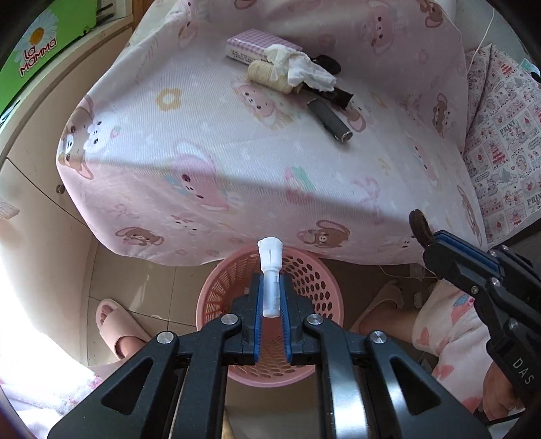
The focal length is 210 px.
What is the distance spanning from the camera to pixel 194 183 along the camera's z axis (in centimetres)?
12.9

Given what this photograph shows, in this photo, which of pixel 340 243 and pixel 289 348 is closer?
pixel 289 348

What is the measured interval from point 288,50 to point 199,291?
51.1cm

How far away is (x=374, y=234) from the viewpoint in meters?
0.174

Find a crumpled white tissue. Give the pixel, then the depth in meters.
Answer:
(304, 68), 0.146 meters

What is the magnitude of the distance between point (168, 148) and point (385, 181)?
17.8 cm

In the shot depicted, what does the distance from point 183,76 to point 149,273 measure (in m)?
0.469

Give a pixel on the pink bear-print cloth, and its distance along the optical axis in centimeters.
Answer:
[237,152], 13.5 centimeters

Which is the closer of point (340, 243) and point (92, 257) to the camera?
point (340, 243)

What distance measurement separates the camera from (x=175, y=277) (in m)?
0.480

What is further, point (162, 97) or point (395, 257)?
point (395, 257)

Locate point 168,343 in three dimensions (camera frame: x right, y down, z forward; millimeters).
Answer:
(-38, 44, 62)

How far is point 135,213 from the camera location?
0.692 feet

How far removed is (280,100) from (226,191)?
106 millimetres

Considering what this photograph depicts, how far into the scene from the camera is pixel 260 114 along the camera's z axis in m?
0.154

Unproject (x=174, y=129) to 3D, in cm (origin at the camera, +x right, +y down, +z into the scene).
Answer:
(-7.0, -7.1, 13.1)

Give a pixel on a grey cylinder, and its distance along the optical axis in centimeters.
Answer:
[330, 118], 16.0 centimeters

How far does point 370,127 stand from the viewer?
18.9 cm

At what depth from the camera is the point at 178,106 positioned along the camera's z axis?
0.140 meters

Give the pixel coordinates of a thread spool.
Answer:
[264, 73]

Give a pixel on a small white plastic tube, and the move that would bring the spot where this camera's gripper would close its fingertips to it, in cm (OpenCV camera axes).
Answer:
[271,270], offset (0.1, -0.5, 0.3)

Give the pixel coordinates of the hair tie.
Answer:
[418, 227]

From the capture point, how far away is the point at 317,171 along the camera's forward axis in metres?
0.145
